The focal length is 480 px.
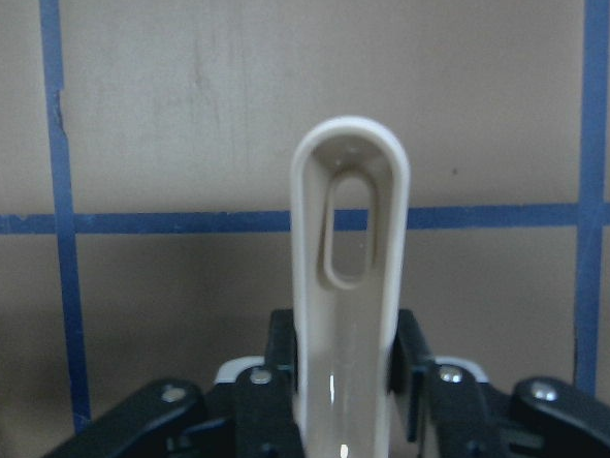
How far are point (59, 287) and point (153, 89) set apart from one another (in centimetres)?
11.0

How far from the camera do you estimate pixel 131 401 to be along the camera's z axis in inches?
3.84

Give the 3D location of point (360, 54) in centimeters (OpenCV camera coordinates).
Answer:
(2.5, -7.8, 21.4)

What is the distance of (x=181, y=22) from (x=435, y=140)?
0.428ft

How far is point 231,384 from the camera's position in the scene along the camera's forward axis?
0.373 feet

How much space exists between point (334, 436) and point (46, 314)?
165mm

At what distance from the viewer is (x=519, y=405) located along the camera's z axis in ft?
0.336

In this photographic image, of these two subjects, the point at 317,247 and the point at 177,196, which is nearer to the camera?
the point at 317,247

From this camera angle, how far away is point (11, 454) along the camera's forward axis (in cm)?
24.9

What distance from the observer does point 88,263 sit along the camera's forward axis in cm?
23.8

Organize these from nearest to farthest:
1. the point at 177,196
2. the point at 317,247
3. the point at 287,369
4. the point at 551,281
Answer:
the point at 287,369, the point at 317,247, the point at 551,281, the point at 177,196

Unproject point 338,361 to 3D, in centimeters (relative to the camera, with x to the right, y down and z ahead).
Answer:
(1.1, 4.4, 16.0)

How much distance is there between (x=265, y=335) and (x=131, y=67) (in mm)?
143

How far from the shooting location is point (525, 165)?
20.6 centimetres

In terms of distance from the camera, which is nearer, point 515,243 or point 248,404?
point 248,404

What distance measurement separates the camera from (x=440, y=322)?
212 millimetres

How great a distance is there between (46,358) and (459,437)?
0.747ft

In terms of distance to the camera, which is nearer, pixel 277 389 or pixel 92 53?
pixel 277 389

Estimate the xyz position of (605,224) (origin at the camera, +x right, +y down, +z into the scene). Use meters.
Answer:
(0.128, -0.002, 0.202)

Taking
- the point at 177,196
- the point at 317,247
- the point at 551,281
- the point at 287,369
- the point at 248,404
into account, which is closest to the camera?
the point at 248,404

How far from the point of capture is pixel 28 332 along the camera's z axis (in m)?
0.244

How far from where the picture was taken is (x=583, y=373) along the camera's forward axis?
0.677 ft

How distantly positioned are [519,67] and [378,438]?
0.528 feet
